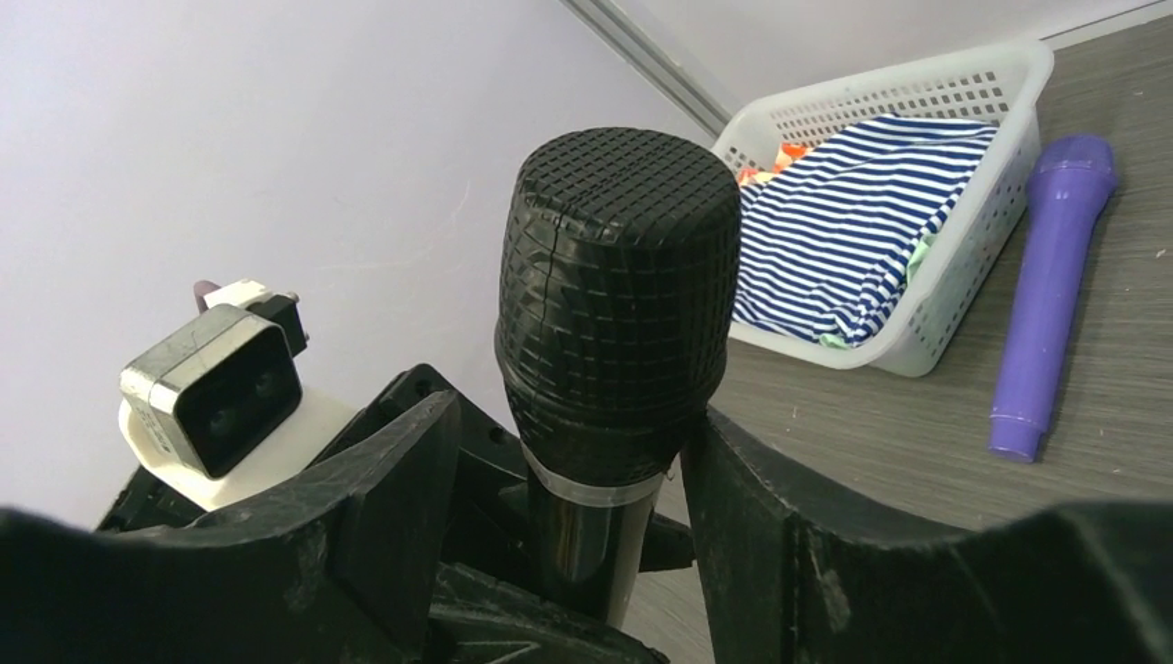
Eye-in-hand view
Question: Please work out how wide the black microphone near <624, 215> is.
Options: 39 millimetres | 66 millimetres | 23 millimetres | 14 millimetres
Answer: 39 millimetres

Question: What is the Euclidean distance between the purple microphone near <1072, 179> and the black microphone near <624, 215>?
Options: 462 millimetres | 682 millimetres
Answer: 462 millimetres

